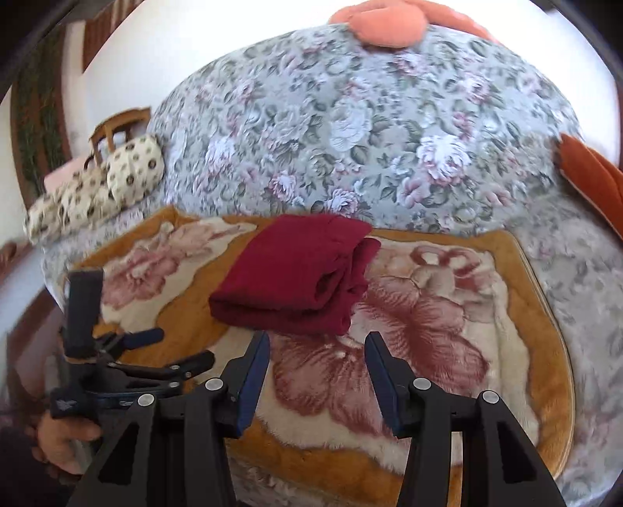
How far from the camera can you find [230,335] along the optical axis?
11.08 inches

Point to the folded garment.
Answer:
(295,273)

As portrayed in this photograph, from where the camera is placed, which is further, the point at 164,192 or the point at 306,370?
the point at 164,192

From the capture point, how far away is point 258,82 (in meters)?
0.488

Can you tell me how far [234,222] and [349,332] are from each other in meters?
0.453

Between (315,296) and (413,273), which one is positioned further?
(413,273)

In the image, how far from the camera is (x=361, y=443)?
176mm

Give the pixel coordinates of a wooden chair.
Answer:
(116, 129)

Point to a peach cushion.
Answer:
(377, 23)

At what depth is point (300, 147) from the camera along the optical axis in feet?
1.704

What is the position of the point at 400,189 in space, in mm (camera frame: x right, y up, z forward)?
(185, 181, 462)

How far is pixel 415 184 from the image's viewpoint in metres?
0.447

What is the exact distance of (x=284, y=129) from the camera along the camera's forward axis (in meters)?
0.527

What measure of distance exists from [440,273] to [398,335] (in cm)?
15.1

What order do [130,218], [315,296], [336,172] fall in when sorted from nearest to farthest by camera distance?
[315,296], [336,172], [130,218]

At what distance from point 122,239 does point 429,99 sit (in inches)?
35.49

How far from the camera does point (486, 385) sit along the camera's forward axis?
18.7 centimetres

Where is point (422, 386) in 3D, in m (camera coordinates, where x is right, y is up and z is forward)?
(0.038, -0.039, 0.071)

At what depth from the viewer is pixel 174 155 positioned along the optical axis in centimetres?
66.5

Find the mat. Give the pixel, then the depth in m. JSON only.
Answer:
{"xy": [518, 312], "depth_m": 0.238}

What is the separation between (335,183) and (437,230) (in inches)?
9.68
